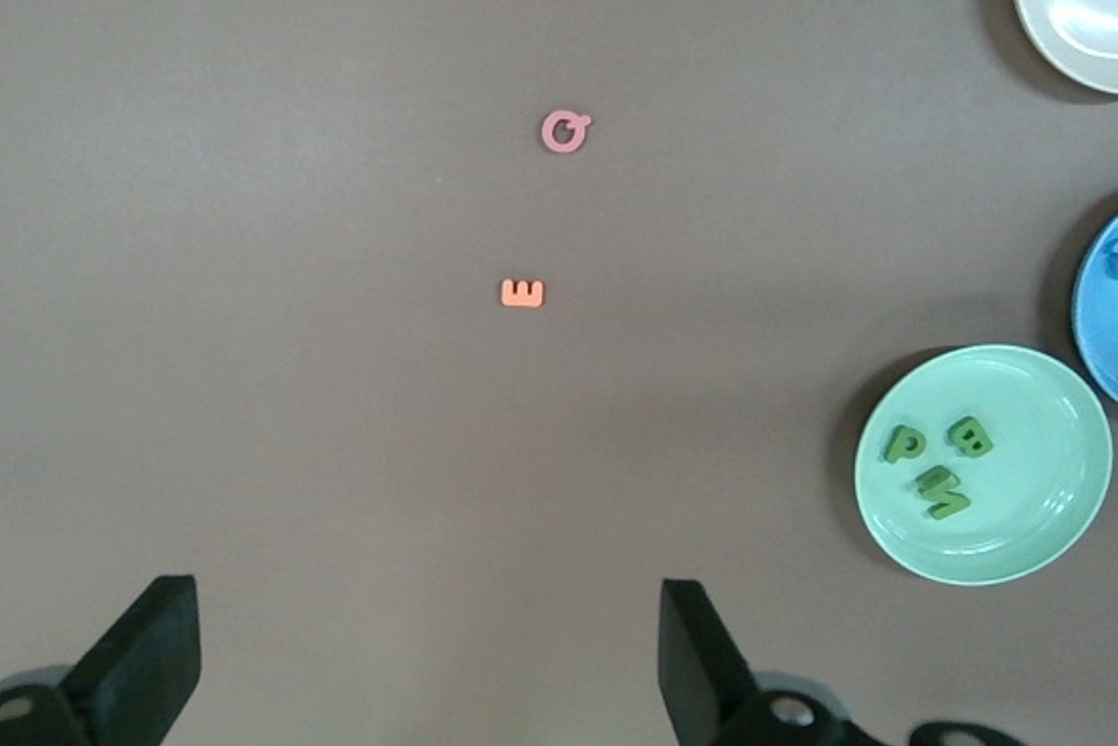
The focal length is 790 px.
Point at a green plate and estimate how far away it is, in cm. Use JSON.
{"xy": [1017, 445], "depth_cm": 62.8}
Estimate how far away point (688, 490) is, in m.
0.65
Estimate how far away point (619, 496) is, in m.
0.65
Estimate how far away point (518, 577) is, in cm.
66.9
